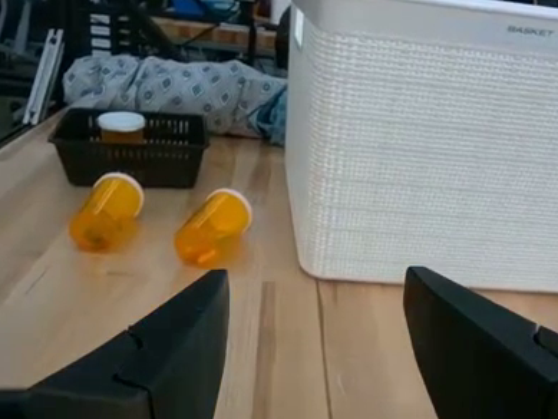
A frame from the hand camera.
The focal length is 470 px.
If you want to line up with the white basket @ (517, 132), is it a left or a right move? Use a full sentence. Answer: In the photo, the white basket @ (517, 132) is found to the right of the gripper.
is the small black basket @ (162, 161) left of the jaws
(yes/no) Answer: Yes
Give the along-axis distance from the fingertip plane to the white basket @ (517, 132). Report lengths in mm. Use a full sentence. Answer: Ignoring sideways offset, the white basket @ (517, 132) is ahead of the fingertips along the approach axis by 221 mm.
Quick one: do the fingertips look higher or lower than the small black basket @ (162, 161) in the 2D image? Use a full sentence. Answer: In the 2D image, the fingertips appear lower than the small black basket @ (162, 161).
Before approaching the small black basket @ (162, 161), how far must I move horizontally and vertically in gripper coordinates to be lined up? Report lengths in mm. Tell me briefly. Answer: You'd move 133 mm to the left and 58 mm down.
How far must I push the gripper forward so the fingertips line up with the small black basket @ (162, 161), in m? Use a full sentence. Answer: Measured along the approach axis, the fingertips are short of the small black basket @ (162, 161) by 0.374 m.
